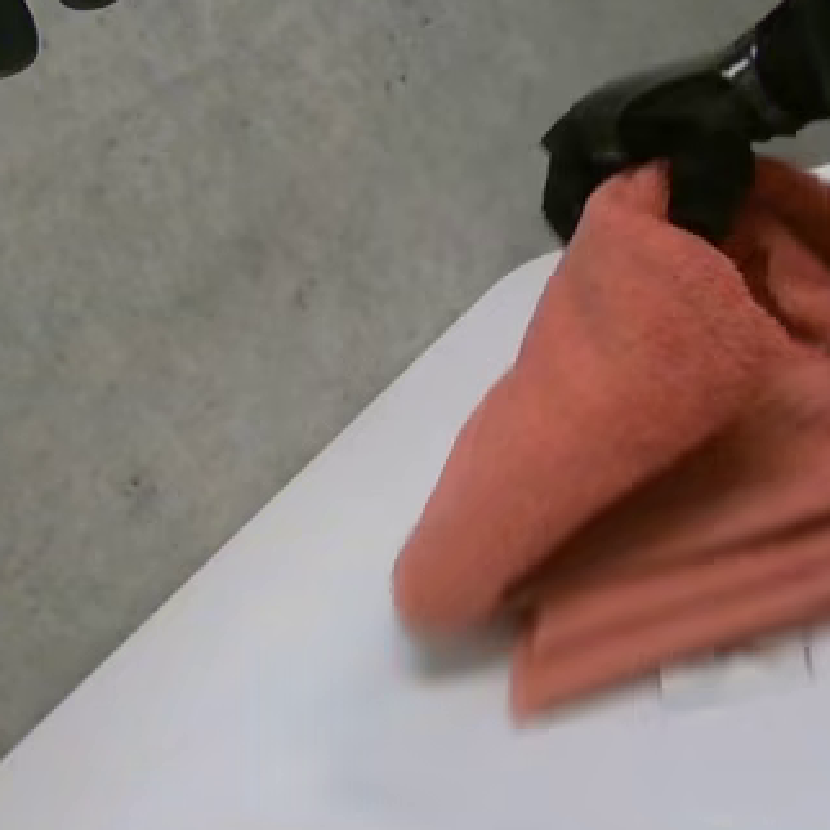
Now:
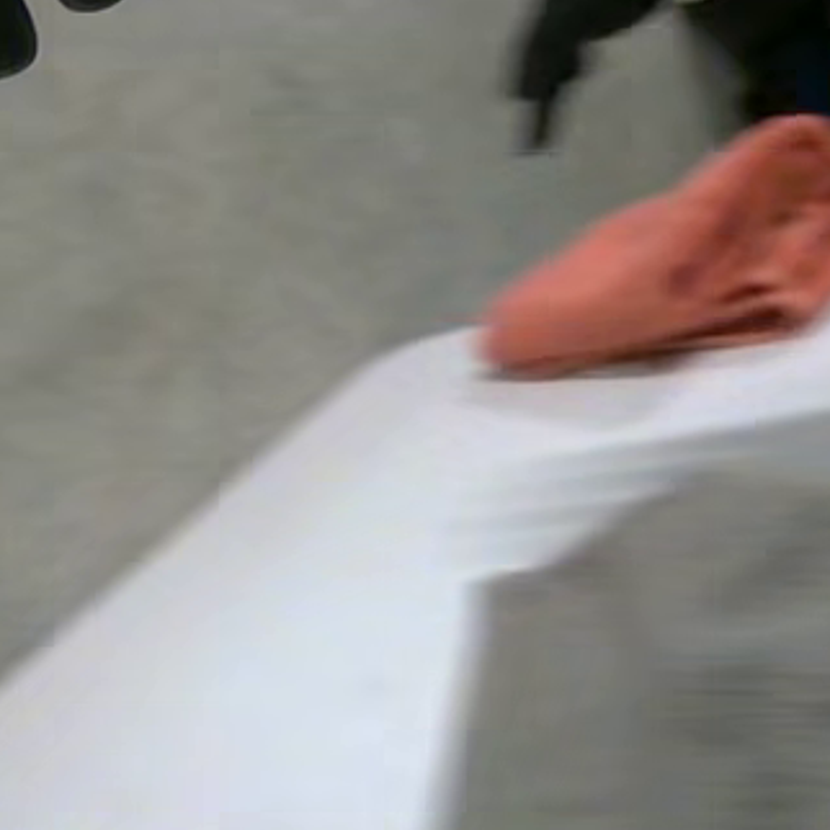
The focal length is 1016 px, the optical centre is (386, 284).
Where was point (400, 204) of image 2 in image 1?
[524, 118]
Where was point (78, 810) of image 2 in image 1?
[279, 701]
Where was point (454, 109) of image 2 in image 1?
[573, 18]
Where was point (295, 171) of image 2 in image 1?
[419, 90]
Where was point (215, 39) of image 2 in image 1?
out of view
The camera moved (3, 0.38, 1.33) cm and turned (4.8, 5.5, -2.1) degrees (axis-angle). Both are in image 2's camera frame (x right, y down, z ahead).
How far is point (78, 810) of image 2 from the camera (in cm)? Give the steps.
In image 1: (279, 701)
Lens distortion: small
With the camera's turn undone = (279, 701) rotated by (-4.8, -5.5, 2.1) degrees = (155, 806)
Shift in x = 155 - 78 = 77 px
Pixels from centre = 155 - 386 = -231 px
Depth = (focal length · move right - pixels from centre · move ahead) / shift = (1016 · 3 - (-231) · 1.33) / 77 = (3048 - (-307.23)) / 77 = 3355.23 / 77 = 43.6 cm
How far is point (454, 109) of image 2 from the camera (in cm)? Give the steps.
In image 1: (573, 18)
Lens distortion: small
With the camera's turn undone = (573, 18) rotated by (-4.8, -5.5, 2.1) degrees = (479, 115)
Shift in x = 479 - 454 = 25 px
Pixels from centre = 479 - 386 = 93 px
Depth = (focal length · move right - pixels from centre · move ahead) / shift = (1016 · 3 - 93 · 1.33) / 25 = (3048 - 123.69) / 25 = 2924.31 / 25 = 117.0 cm
